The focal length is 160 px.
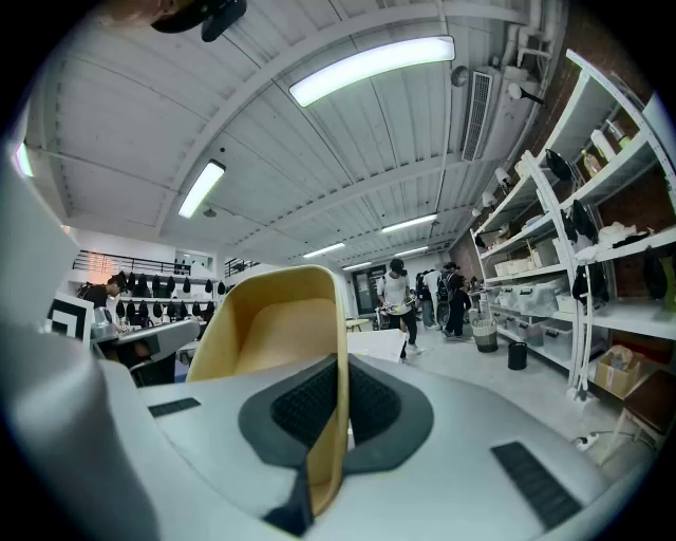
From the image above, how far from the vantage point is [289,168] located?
6.337ft

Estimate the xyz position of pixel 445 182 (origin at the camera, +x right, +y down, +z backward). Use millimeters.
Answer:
(2042, -1785, -2549)

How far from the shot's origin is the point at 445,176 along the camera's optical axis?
2.39 metres

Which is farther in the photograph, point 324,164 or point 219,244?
point 219,244

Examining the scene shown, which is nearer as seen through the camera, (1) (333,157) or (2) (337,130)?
(2) (337,130)

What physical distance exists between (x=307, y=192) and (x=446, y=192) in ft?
9.56

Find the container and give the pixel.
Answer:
(274, 322)

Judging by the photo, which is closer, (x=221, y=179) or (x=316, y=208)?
(x=221, y=179)

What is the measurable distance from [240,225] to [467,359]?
4.84m

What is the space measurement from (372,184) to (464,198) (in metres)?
2.67

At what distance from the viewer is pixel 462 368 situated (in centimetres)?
173.2

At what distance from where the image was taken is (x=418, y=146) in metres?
1.75

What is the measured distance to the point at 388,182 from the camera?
87.07 inches

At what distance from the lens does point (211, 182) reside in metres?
1.37

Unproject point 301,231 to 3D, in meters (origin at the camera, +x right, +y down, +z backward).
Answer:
(-0.985, -1.049, -3.897)

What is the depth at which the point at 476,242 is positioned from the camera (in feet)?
7.51

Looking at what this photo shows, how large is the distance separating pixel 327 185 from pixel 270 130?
123.7 centimetres

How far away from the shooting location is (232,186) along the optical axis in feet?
6.44
